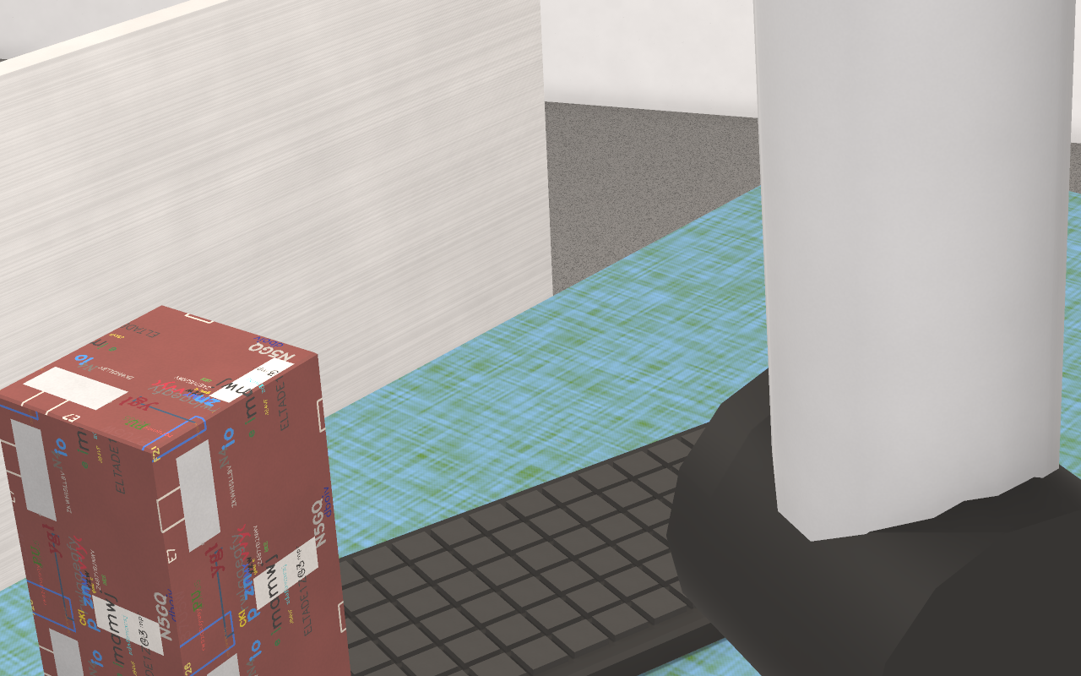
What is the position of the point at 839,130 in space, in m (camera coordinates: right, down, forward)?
(0.073, -0.051, 0.489)

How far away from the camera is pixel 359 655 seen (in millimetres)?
779

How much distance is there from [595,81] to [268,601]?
250.8cm

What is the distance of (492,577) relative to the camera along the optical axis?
823 millimetres

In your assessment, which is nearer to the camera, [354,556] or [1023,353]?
[1023,353]

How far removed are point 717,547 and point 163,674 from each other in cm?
17.5

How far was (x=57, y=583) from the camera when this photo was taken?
2.071ft

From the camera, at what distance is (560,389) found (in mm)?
1003

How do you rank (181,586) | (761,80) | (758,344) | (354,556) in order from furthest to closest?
1. (758,344)
2. (354,556)
3. (181,586)
4. (761,80)

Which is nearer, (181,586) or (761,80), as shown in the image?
(761,80)

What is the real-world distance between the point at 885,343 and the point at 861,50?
79mm

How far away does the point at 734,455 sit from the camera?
592 mm

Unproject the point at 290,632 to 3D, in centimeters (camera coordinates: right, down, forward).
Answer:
(-8.1, 9.5, 64.8)

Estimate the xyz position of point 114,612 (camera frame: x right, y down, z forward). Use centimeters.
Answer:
(-13.1, 8.5, 61.9)

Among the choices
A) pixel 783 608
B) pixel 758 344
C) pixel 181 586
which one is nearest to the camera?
pixel 783 608

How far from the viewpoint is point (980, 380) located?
515 mm

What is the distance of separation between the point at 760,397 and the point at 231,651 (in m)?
0.18

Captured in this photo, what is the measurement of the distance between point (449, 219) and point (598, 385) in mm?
456

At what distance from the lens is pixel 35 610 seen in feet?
2.12

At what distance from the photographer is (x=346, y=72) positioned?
1.32 meters

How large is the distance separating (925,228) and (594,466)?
428 millimetres

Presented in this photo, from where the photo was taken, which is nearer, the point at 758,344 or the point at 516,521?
the point at 516,521

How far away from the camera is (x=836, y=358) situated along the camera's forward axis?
20.48 inches
